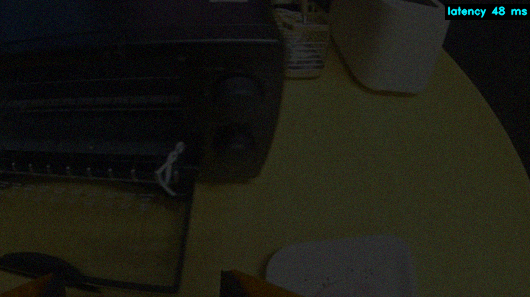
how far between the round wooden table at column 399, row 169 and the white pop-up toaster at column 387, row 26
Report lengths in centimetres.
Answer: Around 20.5 centimetres.
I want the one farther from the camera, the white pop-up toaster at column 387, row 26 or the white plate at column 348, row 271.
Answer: The white pop-up toaster.
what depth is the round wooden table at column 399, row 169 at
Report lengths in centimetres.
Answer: Around 40.0 centimetres.
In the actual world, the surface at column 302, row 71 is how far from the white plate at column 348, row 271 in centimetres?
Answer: Around 32.1 centimetres.
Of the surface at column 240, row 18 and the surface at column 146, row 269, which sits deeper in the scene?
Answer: The surface at column 146, row 269.
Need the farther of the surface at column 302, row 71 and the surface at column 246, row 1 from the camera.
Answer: The surface at column 302, row 71.
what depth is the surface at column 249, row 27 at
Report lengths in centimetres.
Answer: Around 22.6 centimetres.
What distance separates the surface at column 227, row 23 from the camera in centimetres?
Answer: Around 22.9 centimetres.
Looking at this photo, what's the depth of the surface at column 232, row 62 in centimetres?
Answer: Around 22.7 centimetres.
